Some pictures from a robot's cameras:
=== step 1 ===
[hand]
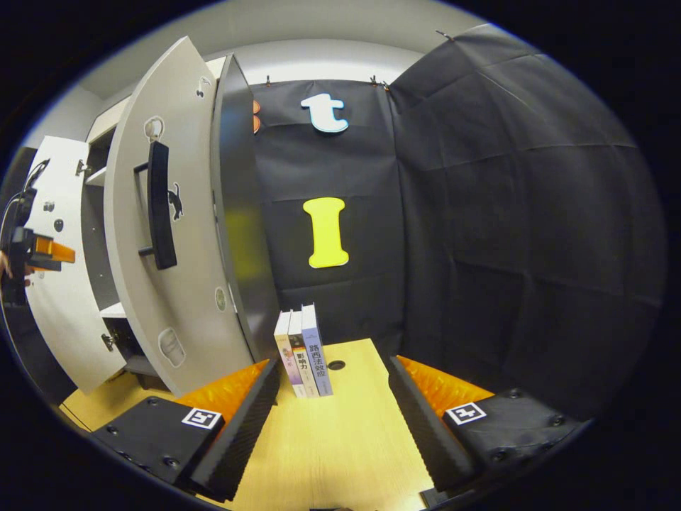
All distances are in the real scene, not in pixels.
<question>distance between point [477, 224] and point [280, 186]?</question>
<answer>27.7 inches</answer>
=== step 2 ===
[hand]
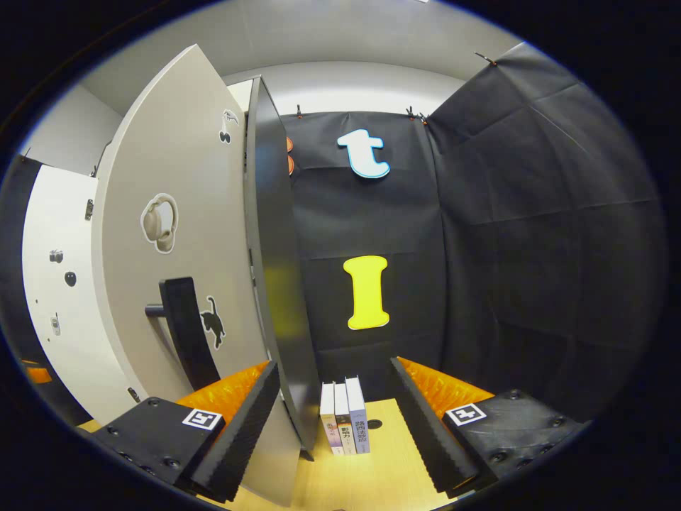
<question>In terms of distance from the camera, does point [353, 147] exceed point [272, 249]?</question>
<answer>Yes</answer>
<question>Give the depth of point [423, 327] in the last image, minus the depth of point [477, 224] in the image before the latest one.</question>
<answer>8.5 inches</answer>
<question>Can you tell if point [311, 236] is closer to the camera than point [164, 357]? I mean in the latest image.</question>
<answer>No</answer>
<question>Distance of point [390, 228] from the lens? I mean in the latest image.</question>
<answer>32.5 inches</answer>
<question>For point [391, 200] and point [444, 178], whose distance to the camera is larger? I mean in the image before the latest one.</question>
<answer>Point [391, 200]</answer>
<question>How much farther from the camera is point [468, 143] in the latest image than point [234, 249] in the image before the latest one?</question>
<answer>10.9 inches</answer>
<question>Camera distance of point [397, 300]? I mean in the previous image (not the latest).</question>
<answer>39.8 inches</answer>
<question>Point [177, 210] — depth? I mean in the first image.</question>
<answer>9.2 inches</answer>
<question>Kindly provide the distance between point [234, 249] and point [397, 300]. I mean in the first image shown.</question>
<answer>31.9 inches</answer>
